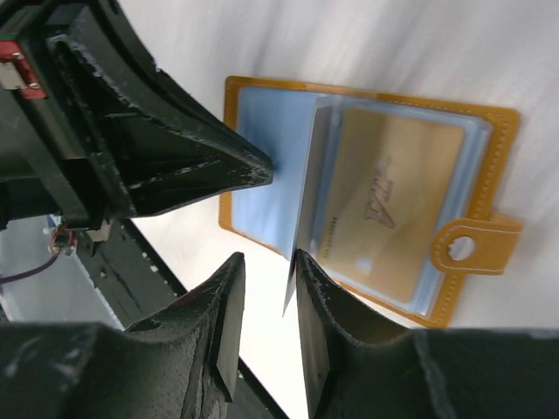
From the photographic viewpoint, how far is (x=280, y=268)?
0.741 ft

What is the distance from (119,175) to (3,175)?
4.7 centimetres

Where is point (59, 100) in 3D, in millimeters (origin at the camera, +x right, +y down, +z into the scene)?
(-78, -40, 120)

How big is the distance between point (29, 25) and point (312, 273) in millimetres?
121

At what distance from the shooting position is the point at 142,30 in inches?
10.72

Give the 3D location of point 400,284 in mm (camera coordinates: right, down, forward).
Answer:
(59, 35, 166)

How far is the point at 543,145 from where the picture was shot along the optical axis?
12.8cm

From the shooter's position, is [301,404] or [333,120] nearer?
[333,120]

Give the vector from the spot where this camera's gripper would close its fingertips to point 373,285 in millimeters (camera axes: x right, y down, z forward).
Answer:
(52, 17, 27)

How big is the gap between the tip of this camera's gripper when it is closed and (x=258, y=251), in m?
0.088

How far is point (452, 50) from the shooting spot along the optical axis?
0.465ft

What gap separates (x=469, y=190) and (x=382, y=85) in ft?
0.209

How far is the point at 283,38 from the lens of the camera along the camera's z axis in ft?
0.629

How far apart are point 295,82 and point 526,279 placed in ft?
0.481

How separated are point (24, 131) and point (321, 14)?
0.145m

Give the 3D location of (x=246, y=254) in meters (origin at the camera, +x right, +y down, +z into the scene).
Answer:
(-0.023, 0.030, 0.244)

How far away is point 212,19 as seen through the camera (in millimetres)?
223

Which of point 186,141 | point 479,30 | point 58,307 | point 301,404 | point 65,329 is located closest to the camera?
point 65,329

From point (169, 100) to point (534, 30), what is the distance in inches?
5.98

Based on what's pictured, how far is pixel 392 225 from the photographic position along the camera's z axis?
163 millimetres

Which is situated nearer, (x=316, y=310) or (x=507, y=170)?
(x=316, y=310)

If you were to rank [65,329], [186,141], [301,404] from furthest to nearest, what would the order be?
[301,404]
[186,141]
[65,329]

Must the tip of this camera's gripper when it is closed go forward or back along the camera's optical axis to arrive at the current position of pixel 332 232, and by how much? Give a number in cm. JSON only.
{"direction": "forward", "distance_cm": 3.6}

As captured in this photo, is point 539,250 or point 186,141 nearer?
point 539,250

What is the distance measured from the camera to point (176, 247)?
0.301 metres

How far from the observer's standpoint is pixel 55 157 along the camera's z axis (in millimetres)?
136

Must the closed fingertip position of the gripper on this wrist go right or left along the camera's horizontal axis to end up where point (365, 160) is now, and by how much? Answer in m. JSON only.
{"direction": "right", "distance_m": 0.045}
